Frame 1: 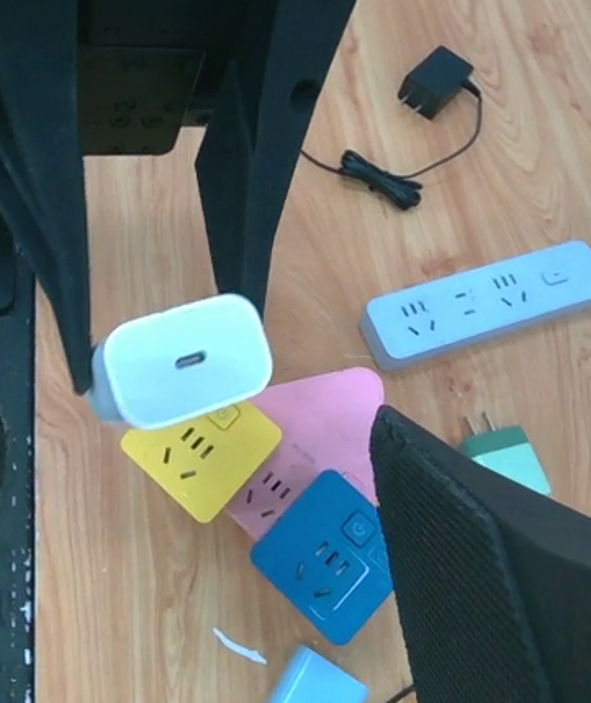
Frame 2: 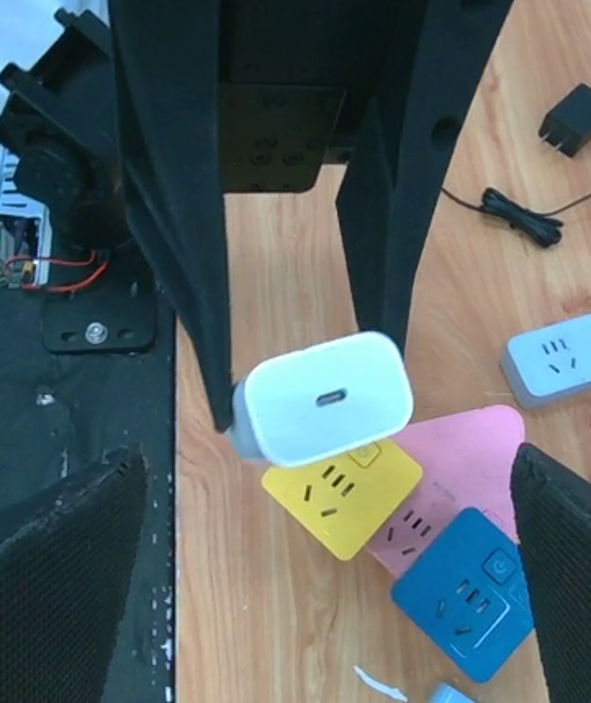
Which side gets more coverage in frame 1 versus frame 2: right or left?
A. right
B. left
A
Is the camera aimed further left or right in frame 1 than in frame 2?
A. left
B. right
B
